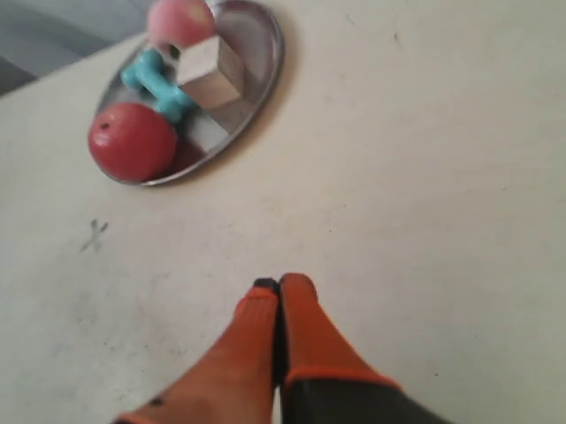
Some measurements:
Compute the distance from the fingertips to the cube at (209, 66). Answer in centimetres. 35.7 cm
